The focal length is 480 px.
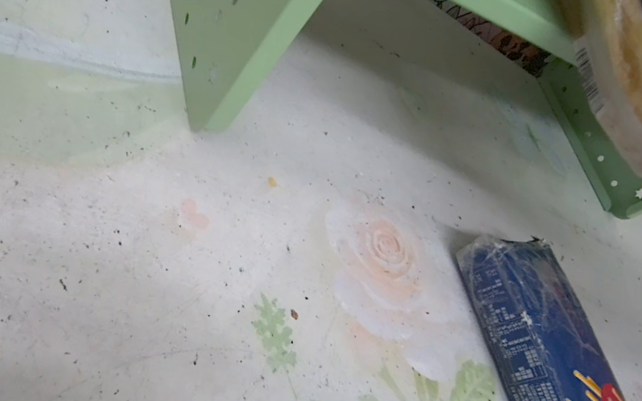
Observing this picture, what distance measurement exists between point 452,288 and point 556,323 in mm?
60

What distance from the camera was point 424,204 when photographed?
1.193 feet

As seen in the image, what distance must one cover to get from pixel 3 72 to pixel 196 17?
0.337 ft

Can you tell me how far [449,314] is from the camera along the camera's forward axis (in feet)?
1.055

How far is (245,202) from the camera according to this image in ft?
0.835

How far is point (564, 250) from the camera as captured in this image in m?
0.475

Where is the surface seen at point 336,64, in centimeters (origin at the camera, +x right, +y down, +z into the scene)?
(0.7, -9.4, 37.8)

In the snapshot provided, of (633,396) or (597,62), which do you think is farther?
(633,396)

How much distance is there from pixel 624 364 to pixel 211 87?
0.404 meters

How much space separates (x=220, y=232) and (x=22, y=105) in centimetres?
10.4

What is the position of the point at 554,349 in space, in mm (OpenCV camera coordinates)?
(131, 83, 305)

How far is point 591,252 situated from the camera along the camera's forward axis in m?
0.509

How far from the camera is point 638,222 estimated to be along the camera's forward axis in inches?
24.94

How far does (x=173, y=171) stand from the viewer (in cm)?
23.4

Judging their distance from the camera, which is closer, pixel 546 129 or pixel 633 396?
pixel 633 396

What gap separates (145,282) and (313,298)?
9.2 centimetres

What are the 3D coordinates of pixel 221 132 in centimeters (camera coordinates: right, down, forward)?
(-5.8, -3.5, 26.8)

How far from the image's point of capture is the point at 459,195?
1.317 ft

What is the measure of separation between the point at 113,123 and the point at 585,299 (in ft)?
1.344

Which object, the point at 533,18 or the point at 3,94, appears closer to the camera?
the point at 3,94

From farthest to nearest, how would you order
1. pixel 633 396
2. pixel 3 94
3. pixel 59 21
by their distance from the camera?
pixel 633 396 > pixel 59 21 > pixel 3 94

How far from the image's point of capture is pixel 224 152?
262 mm

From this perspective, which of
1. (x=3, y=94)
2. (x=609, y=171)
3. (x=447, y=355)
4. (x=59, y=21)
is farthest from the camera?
(x=609, y=171)
